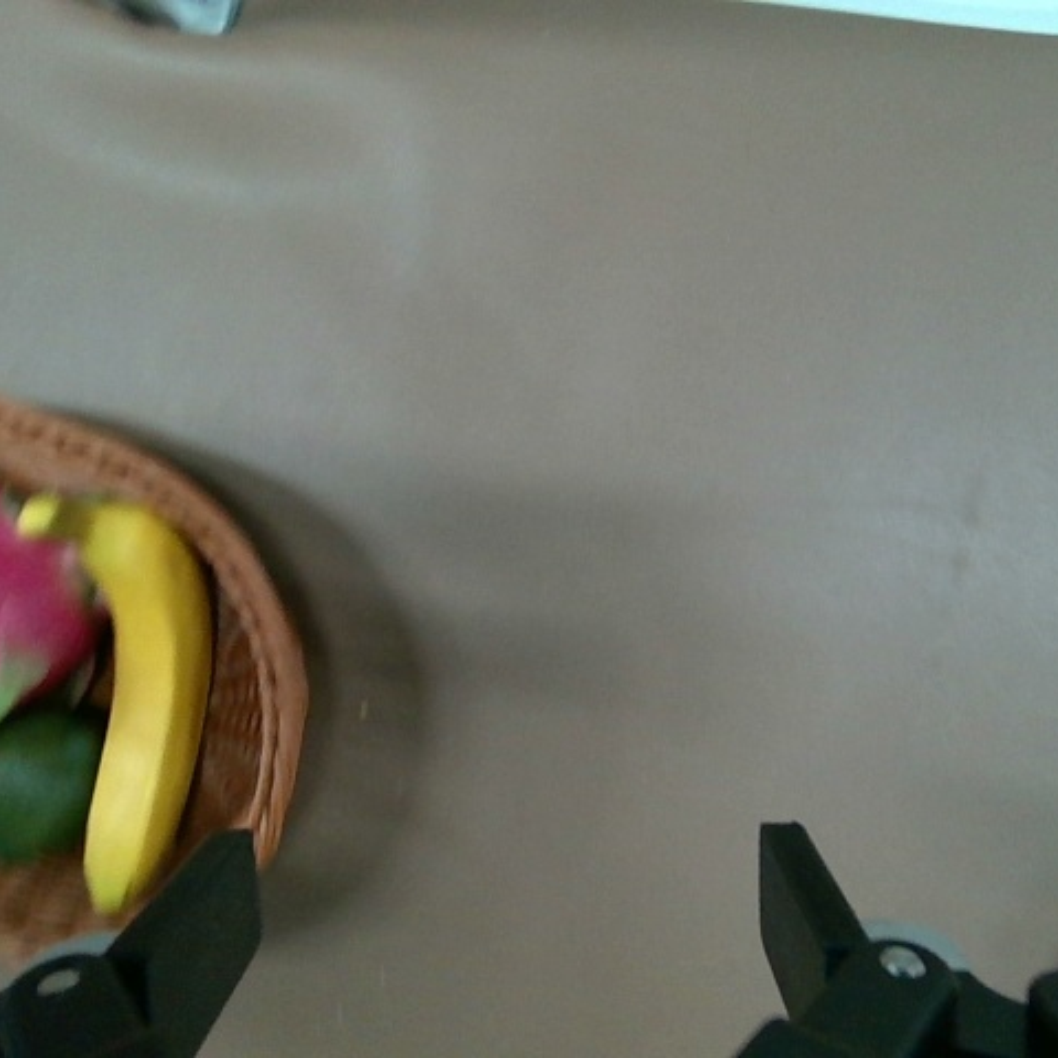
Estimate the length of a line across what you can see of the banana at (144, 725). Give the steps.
True size ≈ 16.9 cm
Edge pixels: (103, 502), (169, 855)
Apparent size = √((169 - 103)² + (855 - 502)²) = 359 px
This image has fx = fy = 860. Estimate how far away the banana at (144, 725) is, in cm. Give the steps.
Depth = focal length × true size / apparent size = 860 × 16.9 / 359 = 40.5 cm
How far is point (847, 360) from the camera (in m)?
0.39
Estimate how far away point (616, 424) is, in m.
0.41
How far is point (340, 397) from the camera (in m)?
0.43
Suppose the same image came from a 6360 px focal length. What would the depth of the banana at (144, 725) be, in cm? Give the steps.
Depth = focal length × true size / apparent size = 6360 × 16.9 / 359 = 299.4 cm
